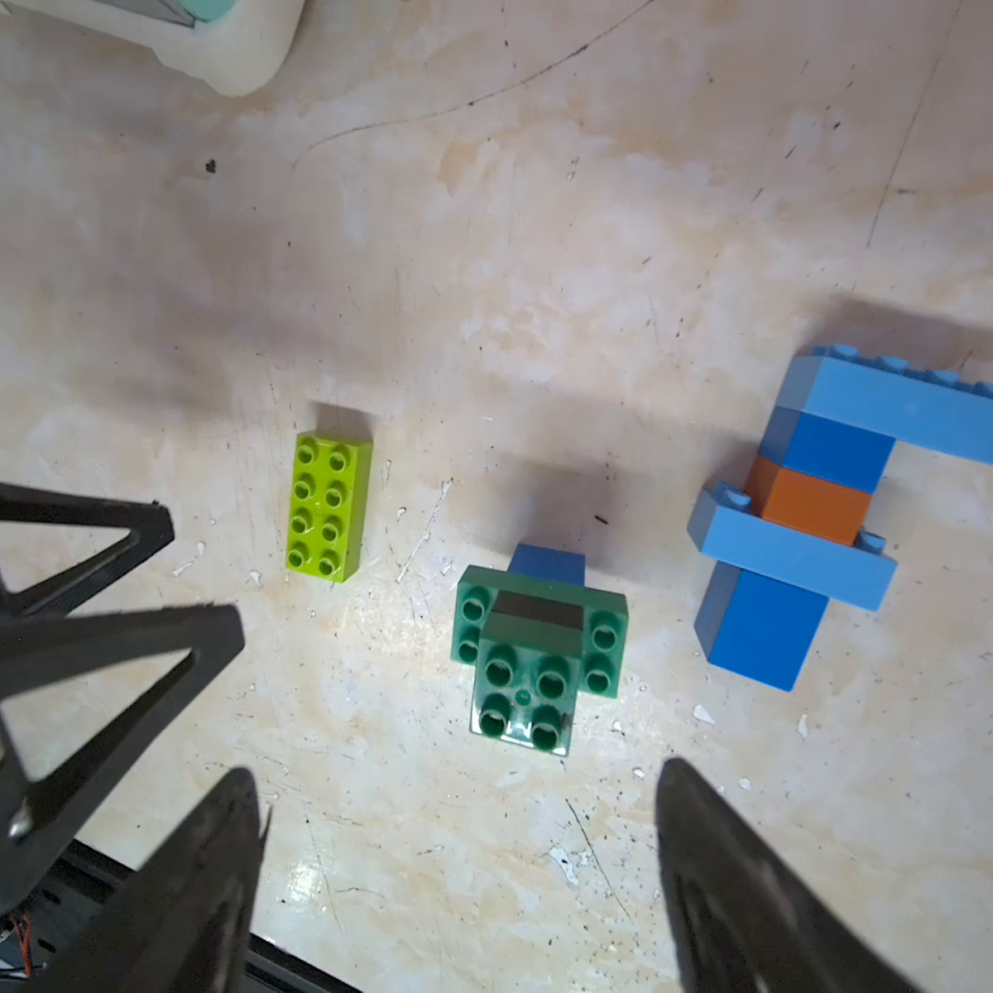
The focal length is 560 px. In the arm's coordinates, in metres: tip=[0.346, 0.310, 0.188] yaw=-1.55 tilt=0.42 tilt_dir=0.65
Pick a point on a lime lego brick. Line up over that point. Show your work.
Lime lego brick: at (332, 463)
Where the gripper would land: (538, 577)
Gap right in the picture ≈ -0.098 m
Gap up in the picture ≈ 0.035 m
Picture right, in the arm's axes = (cos(yaw), sin(yaw)) = (cos(-1.55), sin(-1.55)) = (0.021, -1.000)
Picture up, in the arm's axes = (-sin(yaw), cos(yaw)) = (1.000, 0.021)
Move = gap right × picture right + gap up × picture up = -0.098 × (0.021, -1.000) + 0.035 × (1.000, 0.021) = (0.033, 0.099) m
Target = tip + move = (0.346, 0.310) + (0.033, 0.099) = (0.379, 0.409) m
Length of the move = √(0.033² + 0.099²) = 0.104 m
Lined up before the move (within 0.02 m)? 0.104 ≥ 0.02, so no
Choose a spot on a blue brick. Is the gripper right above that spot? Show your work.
Blue brick: at (949, 415)
Where the gripper would land: (538, 577)
Gap right in the picture ≈ 0.135 m
Gap up in the picture ≈ 0.059 m
Picture right, in the arm's axes = (cos(yaw), sin(yaw)) = (cos(-1.55), sin(-1.55)) = (0.021, -1.000)
Picture up, in the arm's axes = (-sin(yaw), cos(yaw)) = (1.000, 0.021)
Move = gap right × picture right + gap up × picture up = 0.135 × (0.021, -1.000) + 0.059 × (1.000, 0.021) = (0.062, -0.134) m
Target = tip + move = (0.346, 0.310) + (0.062, -0.134) = (0.408, 0.176) m
Length of the move = √(0.062² + (-0.134)²) = 0.148 m
Lined up (within 0.02 m)? 0.148 ≥ 0.02, so no
